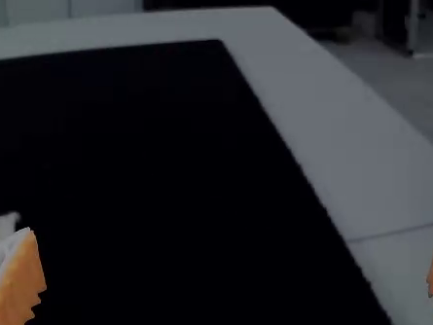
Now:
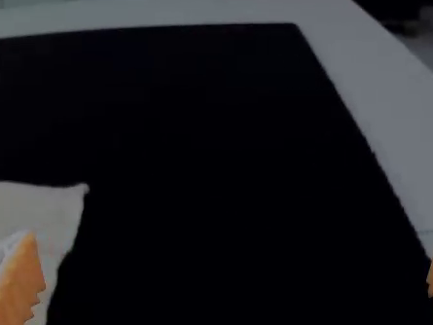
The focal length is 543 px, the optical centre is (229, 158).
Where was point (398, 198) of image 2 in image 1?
[325, 209]
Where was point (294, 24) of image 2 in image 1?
[220, 40]
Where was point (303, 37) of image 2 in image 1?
[228, 53]
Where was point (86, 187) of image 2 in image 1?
[17, 215]
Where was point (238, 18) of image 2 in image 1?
[164, 38]
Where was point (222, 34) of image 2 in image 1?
[148, 55]
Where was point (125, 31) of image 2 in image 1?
[53, 57]
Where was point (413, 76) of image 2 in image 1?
[340, 85]
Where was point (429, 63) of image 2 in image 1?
[363, 69]
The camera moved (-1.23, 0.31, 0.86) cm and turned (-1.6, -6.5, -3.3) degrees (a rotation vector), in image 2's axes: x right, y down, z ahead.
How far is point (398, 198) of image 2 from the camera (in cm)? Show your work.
Same point in image 1: (325, 209)
Lens distortion: too large to triangulate
Depth ≈ 45.4 cm
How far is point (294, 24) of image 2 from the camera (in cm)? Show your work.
Same point in image 1: (220, 40)
Lens distortion: too large to triangulate
Depth ≈ 87.1 cm
